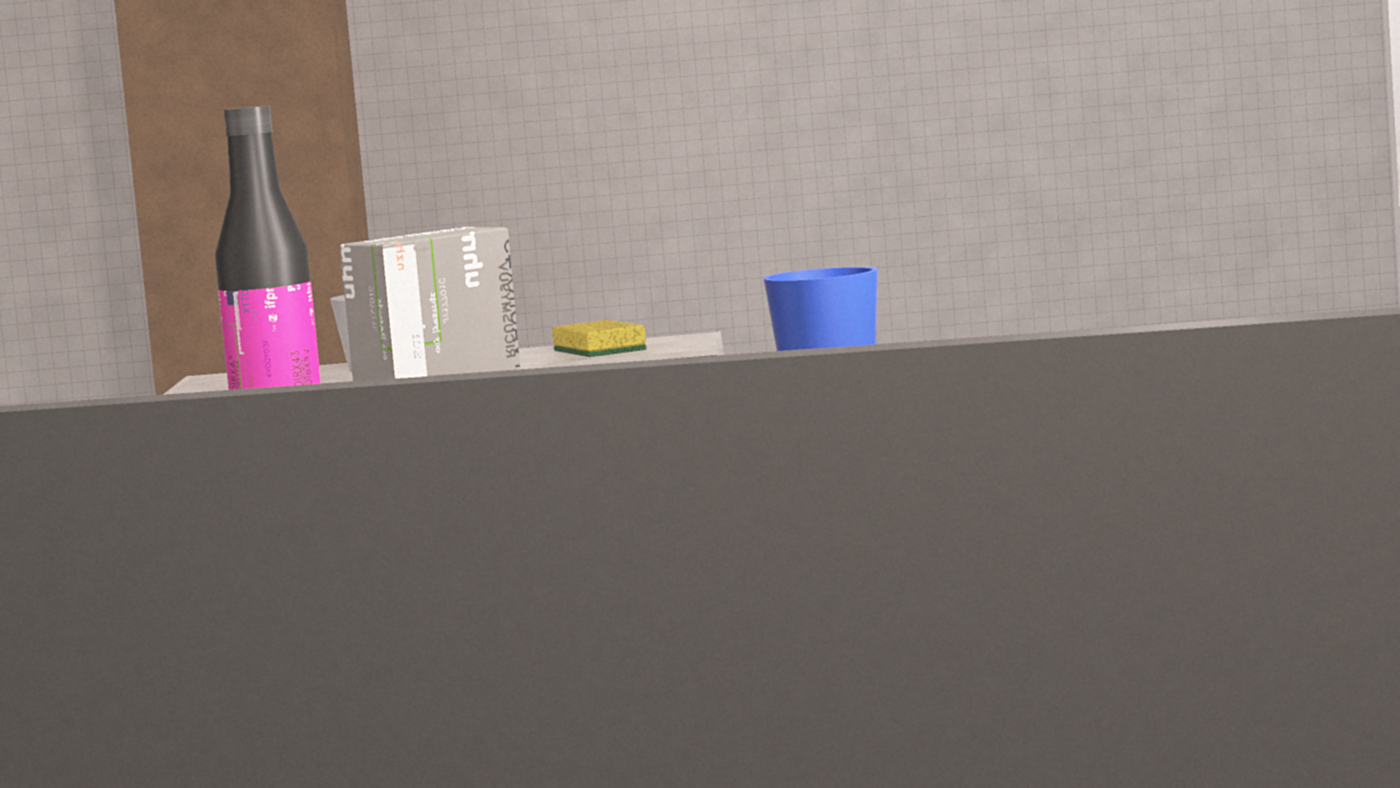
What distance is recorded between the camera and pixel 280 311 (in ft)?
6.749

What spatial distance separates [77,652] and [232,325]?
90.2cm

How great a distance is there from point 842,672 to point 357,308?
51.4 centimetres

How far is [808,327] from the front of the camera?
6.324 ft

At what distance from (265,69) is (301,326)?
6.339 ft

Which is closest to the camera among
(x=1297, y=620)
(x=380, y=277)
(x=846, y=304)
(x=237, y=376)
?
(x=1297, y=620)

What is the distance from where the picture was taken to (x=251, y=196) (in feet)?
6.753

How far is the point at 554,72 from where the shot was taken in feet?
15.244

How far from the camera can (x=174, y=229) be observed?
398.5cm

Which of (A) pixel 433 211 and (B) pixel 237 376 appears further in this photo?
(A) pixel 433 211

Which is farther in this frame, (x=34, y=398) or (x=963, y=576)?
(x=34, y=398)

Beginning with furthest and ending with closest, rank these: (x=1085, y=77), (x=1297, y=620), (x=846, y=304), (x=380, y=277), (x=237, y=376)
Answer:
(x=1085, y=77)
(x=237, y=376)
(x=846, y=304)
(x=380, y=277)
(x=1297, y=620)

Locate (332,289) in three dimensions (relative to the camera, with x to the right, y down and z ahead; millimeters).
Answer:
(-457, -130, 3973)

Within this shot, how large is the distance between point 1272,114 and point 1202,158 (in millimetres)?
120

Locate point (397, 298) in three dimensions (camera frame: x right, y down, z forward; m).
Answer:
(-0.149, -0.047, 1.569)

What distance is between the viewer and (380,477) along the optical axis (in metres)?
1.154

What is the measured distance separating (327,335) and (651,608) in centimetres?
287.1

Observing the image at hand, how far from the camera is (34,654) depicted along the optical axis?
1176 millimetres

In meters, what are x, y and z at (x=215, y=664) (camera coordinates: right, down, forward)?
(-0.177, 0.099, 1.170)

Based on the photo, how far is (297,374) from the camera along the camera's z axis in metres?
2.066

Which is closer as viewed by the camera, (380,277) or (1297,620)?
(1297,620)

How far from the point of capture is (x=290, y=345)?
81.18 inches

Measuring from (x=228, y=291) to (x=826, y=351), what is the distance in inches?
38.89
